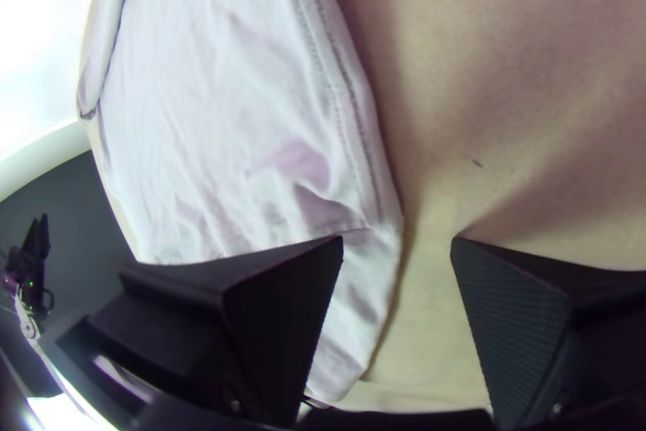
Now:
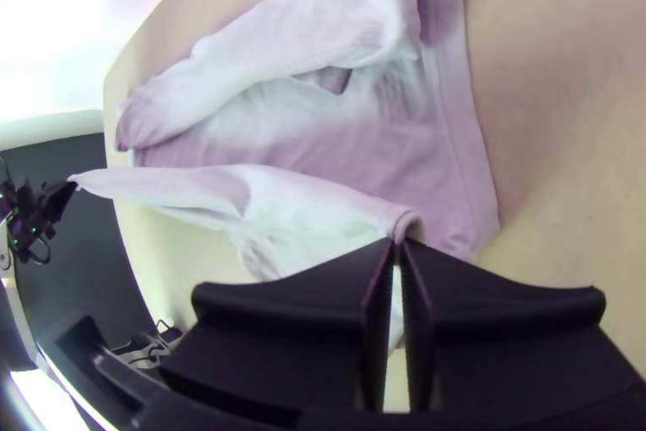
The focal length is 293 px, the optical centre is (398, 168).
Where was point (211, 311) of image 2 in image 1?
on the gripper
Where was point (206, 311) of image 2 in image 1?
on the gripper
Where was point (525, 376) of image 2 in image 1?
on the gripper
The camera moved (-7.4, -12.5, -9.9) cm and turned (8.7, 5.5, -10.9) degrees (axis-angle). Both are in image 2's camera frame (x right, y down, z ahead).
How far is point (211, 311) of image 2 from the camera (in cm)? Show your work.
Same point in image 1: it moves with the camera, so can't triangulate
Depth by eye: about 3.6 cm
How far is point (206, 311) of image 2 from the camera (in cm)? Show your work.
Same point in image 1: it moves with the camera, so can't triangulate
Depth by eye: about 3.6 cm
